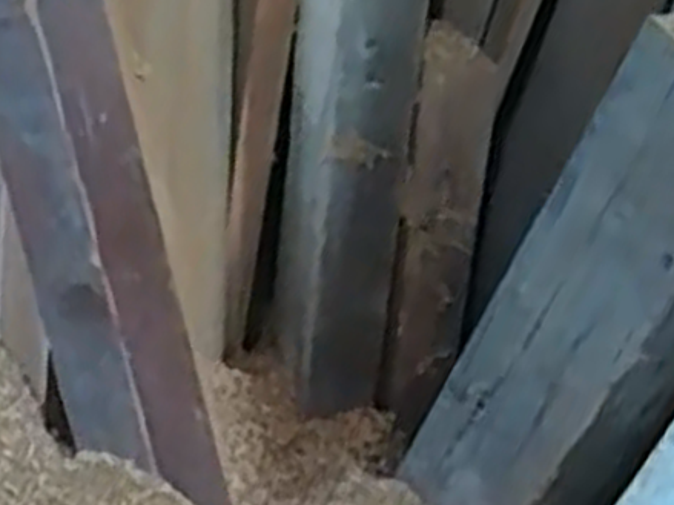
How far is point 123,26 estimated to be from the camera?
3.303 feet

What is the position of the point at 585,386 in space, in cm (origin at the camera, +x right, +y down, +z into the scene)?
(16.7, 8.9, 82.3)

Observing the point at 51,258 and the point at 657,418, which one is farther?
the point at 51,258

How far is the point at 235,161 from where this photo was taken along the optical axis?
1.046 m

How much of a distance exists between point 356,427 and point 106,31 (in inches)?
15.90

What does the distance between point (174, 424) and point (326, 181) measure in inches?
9.85

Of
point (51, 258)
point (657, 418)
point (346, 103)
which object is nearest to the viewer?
point (657, 418)

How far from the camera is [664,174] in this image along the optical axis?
737 mm

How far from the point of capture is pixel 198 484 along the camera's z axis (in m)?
1.056

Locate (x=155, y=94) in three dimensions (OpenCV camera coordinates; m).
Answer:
(-0.154, -0.134, 1.021)

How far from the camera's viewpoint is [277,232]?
3.649 ft

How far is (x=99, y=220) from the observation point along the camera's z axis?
3.308 ft

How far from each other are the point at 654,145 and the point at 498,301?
18.3cm

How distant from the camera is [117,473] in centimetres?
105.7

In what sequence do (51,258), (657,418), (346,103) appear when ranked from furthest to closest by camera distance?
(51,258) > (346,103) > (657,418)

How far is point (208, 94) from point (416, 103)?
0.189 m

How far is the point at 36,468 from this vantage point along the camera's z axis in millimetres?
1066

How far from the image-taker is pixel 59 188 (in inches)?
39.58

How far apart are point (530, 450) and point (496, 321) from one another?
95 millimetres

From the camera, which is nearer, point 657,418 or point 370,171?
point 657,418

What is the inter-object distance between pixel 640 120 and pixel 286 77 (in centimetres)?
36.8

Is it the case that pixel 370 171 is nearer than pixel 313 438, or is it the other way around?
pixel 370 171

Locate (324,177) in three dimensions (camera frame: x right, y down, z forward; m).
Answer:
(-0.010, -0.061, 0.980)
